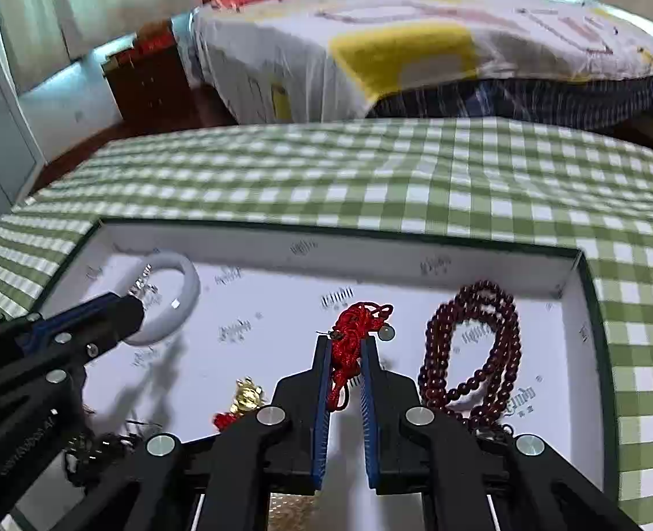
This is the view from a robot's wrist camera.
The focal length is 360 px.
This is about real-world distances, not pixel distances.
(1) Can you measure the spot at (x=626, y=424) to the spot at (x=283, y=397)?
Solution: 16.3 centimeters
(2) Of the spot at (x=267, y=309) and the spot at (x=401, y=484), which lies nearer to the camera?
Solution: The spot at (x=401, y=484)
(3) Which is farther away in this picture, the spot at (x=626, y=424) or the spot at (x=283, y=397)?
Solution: The spot at (x=626, y=424)
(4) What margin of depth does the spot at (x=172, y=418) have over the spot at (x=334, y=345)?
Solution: 3.6 centimeters
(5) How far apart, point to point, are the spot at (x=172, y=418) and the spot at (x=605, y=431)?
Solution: 19.8 centimeters
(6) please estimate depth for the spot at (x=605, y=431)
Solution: 9.2 centimeters
